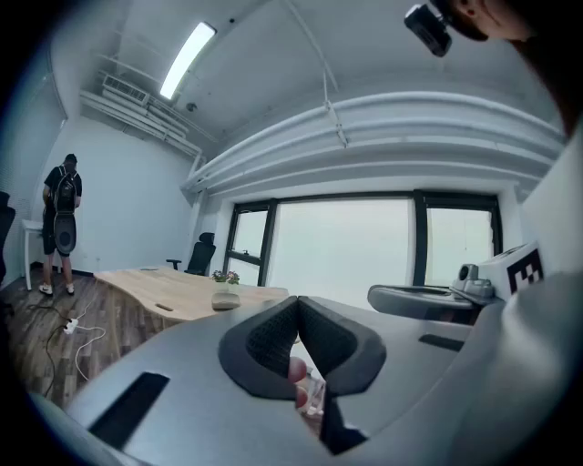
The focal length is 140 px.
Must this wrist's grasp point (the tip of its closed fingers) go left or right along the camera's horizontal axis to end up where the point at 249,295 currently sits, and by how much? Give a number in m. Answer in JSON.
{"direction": "left", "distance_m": 0.343}

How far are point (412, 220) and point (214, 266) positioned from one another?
8.679 ft

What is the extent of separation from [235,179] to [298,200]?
40.51 inches

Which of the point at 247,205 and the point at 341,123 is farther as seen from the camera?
the point at 247,205

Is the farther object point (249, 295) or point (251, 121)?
point (251, 121)

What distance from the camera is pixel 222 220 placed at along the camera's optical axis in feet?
6.960

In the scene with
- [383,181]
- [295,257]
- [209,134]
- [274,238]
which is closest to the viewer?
[383,181]

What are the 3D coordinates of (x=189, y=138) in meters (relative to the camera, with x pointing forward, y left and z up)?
(1.989, 2.045, 1.810)

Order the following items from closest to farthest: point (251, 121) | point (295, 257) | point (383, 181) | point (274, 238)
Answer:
1. point (383, 181)
2. point (295, 257)
3. point (274, 238)
4. point (251, 121)

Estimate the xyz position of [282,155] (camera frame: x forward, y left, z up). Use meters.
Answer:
(1.183, 0.105, 0.712)

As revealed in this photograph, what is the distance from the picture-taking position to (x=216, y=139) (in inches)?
93.70

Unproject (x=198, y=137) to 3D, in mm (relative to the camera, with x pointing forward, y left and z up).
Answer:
(2131, 1940, 1899)

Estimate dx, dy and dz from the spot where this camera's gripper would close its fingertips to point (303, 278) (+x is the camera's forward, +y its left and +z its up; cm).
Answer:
(141.3, -10.3, -49.2)

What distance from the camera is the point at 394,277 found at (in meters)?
1.050

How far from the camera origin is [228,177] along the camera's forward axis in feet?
5.690

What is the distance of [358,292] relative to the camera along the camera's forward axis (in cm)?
119.7

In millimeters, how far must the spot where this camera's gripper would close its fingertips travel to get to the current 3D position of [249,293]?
1029

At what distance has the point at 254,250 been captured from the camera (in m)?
1.957

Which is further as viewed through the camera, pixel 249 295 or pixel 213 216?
pixel 213 216

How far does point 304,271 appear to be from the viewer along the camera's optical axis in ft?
5.038

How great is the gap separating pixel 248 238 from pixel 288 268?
33.36 inches

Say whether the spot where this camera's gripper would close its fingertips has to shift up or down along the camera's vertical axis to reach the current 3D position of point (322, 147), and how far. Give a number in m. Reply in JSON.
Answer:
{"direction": "up", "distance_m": 0.749}

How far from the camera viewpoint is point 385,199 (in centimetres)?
119.6

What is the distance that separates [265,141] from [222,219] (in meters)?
1.546

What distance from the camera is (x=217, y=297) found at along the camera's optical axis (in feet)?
2.352

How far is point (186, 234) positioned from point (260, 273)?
2012mm

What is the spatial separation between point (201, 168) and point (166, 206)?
4.265 feet
